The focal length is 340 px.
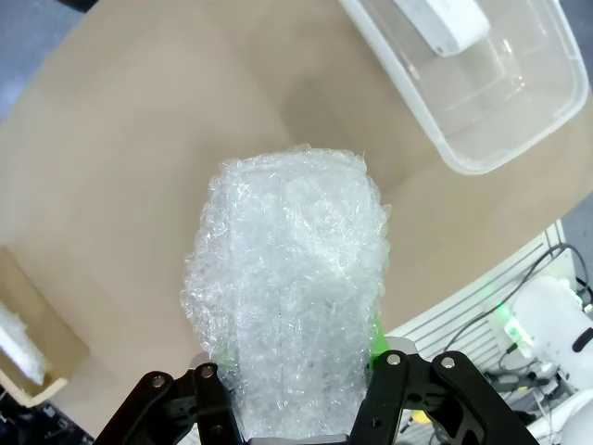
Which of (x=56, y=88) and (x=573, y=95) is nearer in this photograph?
(x=573, y=95)

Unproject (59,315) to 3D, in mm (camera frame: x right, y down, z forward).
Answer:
(-409, 150, 460)

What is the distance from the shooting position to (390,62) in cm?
25.4

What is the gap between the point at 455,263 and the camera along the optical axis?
42.3 cm

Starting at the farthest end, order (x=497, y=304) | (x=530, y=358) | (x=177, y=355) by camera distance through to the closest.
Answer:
1. (x=530, y=358)
2. (x=497, y=304)
3. (x=177, y=355)

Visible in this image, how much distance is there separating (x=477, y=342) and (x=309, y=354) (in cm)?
69.2

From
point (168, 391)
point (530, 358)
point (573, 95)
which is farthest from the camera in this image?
point (530, 358)

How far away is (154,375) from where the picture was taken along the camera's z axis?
0.101 metres

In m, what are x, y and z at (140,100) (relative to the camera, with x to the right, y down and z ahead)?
(-0.186, -0.150, 0.347)

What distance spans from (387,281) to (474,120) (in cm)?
23.3

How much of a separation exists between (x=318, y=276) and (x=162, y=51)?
0.352 meters

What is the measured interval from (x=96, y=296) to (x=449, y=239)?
0.514 metres

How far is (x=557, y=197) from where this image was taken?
388 mm

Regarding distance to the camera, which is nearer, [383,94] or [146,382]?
[146,382]

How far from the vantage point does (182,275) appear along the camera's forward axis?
1.405 feet

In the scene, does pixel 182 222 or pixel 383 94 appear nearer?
pixel 383 94

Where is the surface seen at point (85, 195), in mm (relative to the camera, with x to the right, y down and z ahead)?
(-285, -44, 387)

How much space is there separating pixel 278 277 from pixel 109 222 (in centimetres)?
38.9

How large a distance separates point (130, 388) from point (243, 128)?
0.500 meters

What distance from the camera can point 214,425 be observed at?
0.081 meters

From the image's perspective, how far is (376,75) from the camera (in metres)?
0.341

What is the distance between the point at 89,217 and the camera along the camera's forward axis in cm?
39.8

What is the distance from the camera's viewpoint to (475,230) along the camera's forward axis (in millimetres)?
405
